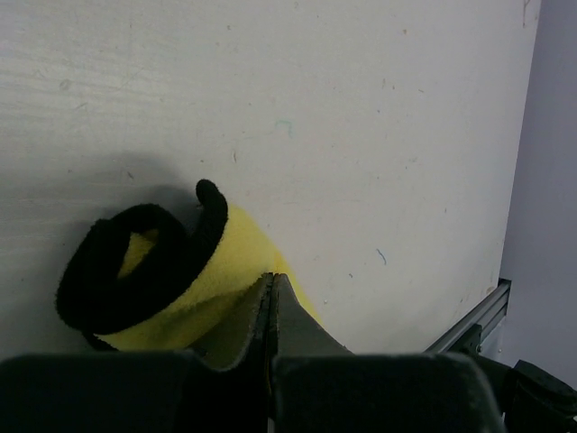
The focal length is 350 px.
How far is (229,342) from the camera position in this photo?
0.259 ft

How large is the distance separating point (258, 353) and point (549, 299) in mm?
743

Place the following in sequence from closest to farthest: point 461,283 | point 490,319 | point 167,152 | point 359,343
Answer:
point 167,152 < point 359,343 < point 461,283 < point 490,319

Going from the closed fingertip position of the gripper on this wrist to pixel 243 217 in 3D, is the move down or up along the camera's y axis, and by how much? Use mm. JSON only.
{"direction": "up", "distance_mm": 25}

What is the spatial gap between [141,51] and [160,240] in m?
0.07

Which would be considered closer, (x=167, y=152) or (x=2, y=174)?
(x=2, y=174)

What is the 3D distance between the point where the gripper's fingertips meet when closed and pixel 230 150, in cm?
6.3

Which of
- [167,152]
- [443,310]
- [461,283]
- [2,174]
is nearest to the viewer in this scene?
[2,174]

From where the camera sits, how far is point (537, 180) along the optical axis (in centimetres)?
61.8

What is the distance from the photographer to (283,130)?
0.617 feet

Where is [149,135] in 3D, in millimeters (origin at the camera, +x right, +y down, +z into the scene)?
(-57, -33, 136)

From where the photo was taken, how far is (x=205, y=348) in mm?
74

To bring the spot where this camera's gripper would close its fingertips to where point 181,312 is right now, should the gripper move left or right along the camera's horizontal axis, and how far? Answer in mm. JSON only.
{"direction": "left", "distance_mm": 28}

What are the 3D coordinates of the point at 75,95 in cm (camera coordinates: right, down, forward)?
(-7.3, -4.2, 11.6)

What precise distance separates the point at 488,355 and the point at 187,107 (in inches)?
27.20

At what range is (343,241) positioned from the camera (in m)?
0.25

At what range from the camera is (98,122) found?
0.12 metres

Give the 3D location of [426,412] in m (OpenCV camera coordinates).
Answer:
(0.012, 0.017, 0.030)

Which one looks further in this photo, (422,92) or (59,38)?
(422,92)

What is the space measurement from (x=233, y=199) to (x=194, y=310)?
0.07 meters

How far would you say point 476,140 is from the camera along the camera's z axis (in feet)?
1.38

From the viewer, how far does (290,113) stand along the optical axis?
0.624 feet

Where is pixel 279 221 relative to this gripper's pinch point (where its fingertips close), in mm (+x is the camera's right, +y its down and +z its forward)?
(0, -23, 49)

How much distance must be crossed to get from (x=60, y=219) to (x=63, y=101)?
0.04 metres

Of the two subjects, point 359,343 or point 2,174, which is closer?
point 2,174

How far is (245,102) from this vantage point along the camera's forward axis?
16.8 cm

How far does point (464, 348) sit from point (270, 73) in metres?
0.46
